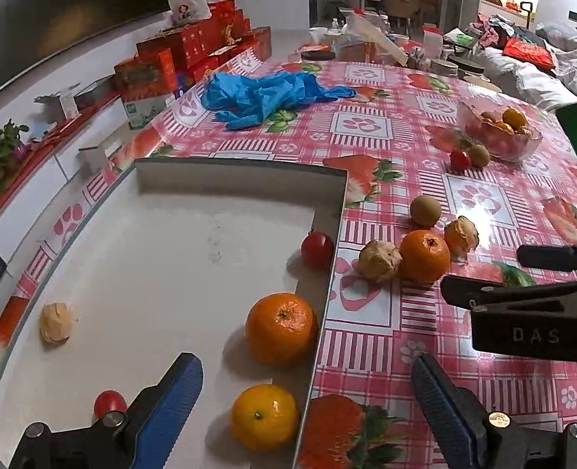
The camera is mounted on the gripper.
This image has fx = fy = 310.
Measured from the camera, the closer of the surface at (548,313) and the surface at (112,90) is the surface at (548,313).
The surface at (523,303) and the surface at (452,52) sit about 249 centimetres from each other.
The range from the camera to the surface at (191,41) is 166 centimetres.
